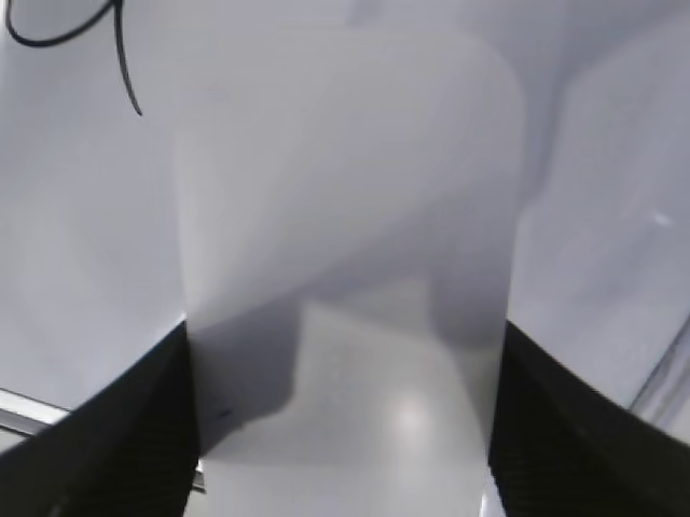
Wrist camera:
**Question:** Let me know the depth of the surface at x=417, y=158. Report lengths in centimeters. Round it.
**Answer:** 9

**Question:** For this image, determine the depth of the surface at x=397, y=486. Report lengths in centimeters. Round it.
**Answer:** 11

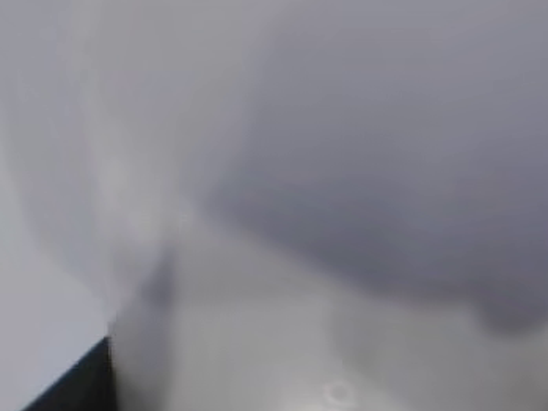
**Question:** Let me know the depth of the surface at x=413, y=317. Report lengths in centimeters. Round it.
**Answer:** 10

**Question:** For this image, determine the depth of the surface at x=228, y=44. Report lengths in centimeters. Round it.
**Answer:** 9

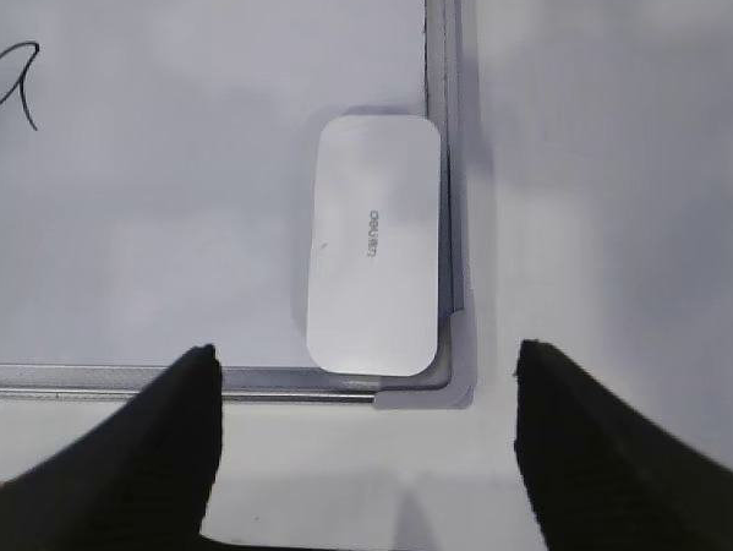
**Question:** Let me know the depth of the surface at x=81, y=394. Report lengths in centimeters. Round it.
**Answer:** 31

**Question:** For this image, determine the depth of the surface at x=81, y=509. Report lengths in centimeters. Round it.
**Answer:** 7

